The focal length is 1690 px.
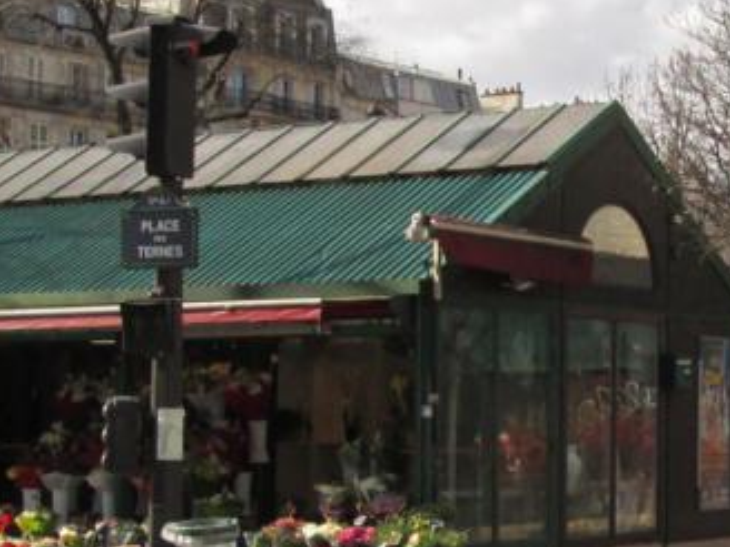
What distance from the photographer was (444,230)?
13.2 m

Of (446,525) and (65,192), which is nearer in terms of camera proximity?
(446,525)

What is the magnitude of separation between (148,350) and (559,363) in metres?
5.65

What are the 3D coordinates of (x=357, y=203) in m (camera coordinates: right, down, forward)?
(-0.07, -0.65, 15.90)

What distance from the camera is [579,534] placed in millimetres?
15396

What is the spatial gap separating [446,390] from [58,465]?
4767 mm

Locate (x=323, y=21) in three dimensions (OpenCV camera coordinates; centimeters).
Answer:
(-151, -950, 6471)

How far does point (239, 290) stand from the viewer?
14.2 m

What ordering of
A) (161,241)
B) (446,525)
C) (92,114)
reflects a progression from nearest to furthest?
(161,241) < (446,525) < (92,114)

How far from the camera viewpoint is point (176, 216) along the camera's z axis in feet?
34.5

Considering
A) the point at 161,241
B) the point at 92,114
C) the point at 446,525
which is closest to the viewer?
the point at 161,241

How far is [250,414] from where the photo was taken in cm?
1607

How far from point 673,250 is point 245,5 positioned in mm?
28050

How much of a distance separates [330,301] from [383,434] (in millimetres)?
1835

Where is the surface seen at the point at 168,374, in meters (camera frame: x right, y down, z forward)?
(-1.21, 0.63, 10.60)

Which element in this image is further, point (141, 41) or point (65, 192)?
point (65, 192)

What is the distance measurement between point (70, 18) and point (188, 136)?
205 ft

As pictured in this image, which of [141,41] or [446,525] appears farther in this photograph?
[446,525]

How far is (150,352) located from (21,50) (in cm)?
5867

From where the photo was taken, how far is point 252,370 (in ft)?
53.6

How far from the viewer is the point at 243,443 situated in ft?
52.8

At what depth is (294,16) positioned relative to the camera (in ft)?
181

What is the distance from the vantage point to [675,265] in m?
17.0
